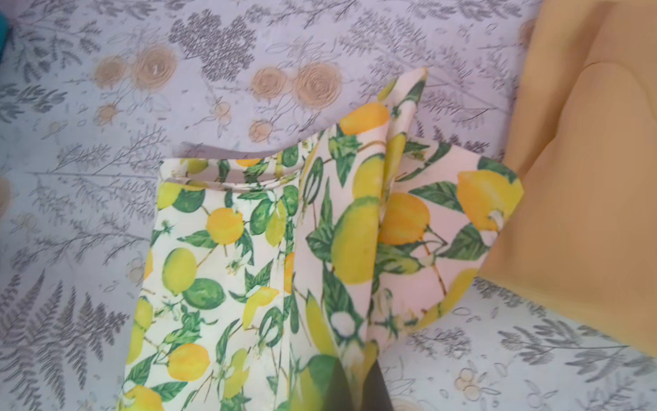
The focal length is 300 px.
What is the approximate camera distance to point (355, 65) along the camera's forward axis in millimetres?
239

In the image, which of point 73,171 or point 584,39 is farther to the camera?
point 73,171

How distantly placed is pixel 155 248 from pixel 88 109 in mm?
156

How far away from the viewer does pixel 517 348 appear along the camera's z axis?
17.7cm

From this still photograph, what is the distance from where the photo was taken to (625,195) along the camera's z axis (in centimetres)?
14.7

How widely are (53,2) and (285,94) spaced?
0.26 m

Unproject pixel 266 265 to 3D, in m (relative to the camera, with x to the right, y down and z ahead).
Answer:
(-0.040, 0.037, 0.200)

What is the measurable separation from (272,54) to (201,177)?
4.49 inches

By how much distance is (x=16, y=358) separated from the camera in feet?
0.80

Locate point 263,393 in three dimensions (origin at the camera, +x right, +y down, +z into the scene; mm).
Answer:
(-37, 102, 177)

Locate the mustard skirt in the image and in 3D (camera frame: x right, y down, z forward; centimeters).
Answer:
(650, 178), at (17.5, -1.4, 14.4)

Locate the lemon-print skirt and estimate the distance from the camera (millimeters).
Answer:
(238, 277), 203 millimeters

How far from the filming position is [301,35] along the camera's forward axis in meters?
0.26

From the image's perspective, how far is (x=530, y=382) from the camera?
0.17 metres

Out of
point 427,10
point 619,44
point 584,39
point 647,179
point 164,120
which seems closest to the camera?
point 647,179

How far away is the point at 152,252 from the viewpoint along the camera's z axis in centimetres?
20.9

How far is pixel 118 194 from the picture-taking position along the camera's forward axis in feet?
0.84

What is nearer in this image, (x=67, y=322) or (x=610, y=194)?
(x=610, y=194)

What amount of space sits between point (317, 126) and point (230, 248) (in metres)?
0.11
